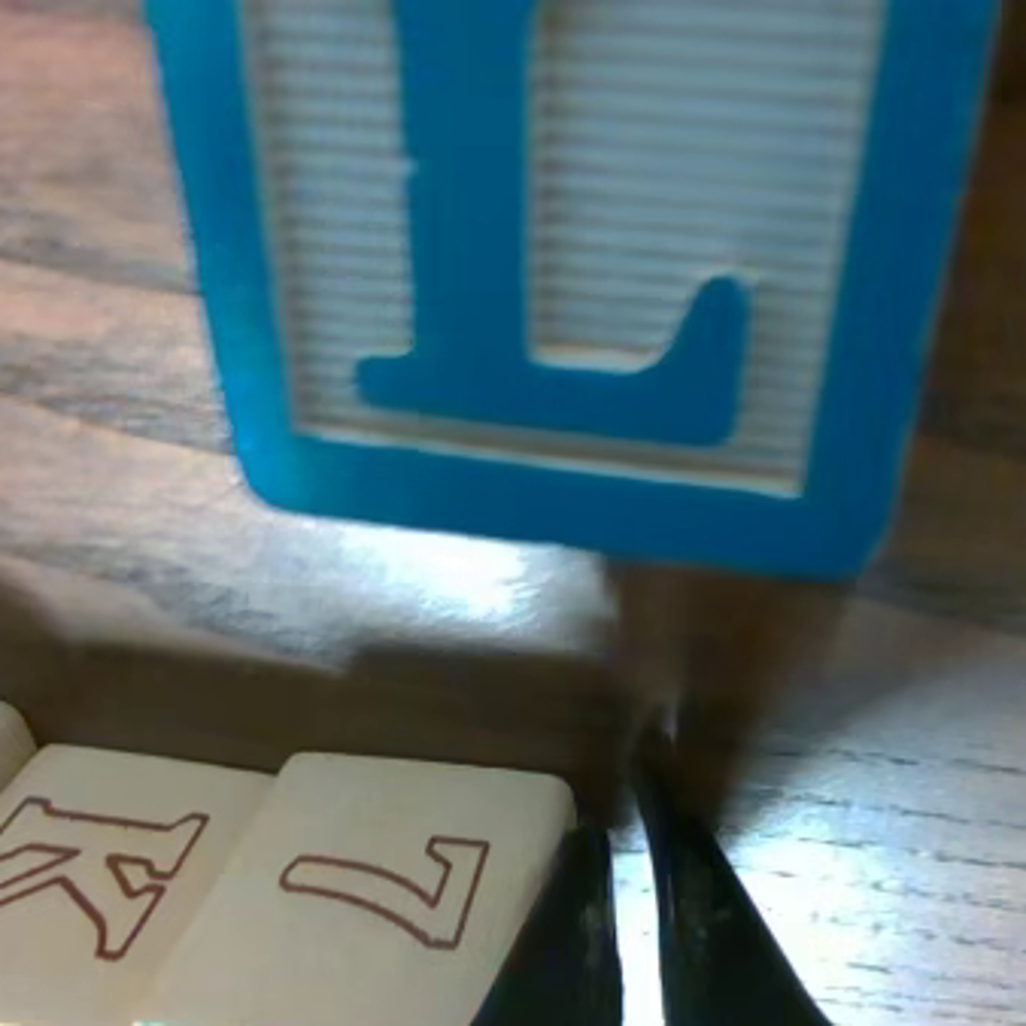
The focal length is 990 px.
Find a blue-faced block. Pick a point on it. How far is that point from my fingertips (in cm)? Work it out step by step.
Where the fingertips would meet: pixel (601, 903), depth: about 9.5 cm
Blue-faced block: pixel (569, 214), depth: about 3.7 cm
Forward = object depth - fingertip depth = 3.7 - 9.5 = -5.8 cm
Right of the fingertips: about -0.1 cm
Down from the fingertips: about -4.7 cm
Distance = sqrt(forward^2 + right^2 + down^2) = sqrt((-5.8)^2 + (-0.1)^2 + (-4.7)^2) = 7.5 cm
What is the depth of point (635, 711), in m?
0.090
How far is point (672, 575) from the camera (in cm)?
8.2
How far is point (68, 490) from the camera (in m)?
0.088
